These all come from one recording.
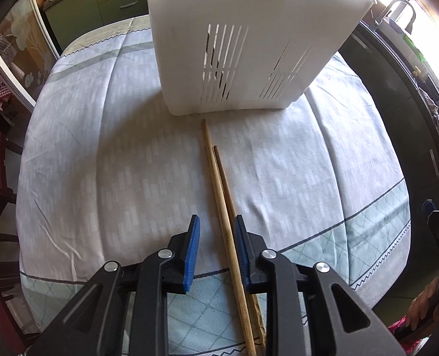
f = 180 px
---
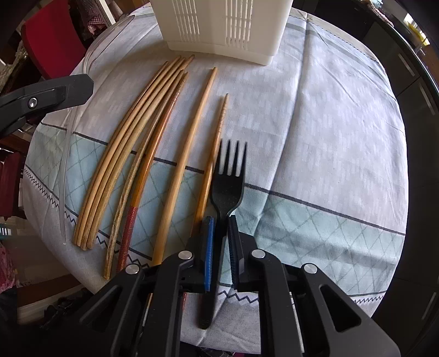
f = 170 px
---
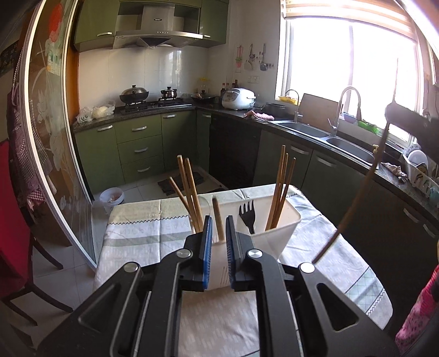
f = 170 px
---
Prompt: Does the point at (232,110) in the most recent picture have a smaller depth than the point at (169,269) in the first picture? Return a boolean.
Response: false

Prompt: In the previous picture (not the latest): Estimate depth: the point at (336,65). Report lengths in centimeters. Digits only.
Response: 16.3

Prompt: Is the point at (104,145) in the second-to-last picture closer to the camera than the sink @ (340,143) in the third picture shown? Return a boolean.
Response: true

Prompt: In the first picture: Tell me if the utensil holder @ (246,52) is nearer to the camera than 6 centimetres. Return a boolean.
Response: false

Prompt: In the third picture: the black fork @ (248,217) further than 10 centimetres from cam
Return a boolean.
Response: true

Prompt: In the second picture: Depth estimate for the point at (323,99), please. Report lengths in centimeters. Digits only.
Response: 15.0

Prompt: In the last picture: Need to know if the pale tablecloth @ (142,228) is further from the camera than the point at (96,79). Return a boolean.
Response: false

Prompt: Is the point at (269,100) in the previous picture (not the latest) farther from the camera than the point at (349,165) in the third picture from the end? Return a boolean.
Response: false

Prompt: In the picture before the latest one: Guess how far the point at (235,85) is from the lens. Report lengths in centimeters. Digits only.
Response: 15.4

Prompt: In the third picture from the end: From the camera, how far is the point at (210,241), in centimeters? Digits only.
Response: 13.5

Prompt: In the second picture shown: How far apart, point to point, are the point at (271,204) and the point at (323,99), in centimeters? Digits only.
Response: 13.5

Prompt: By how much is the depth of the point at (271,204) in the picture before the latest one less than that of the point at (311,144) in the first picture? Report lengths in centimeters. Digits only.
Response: 4.3

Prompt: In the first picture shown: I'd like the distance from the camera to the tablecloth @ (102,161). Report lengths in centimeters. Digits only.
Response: 13.8

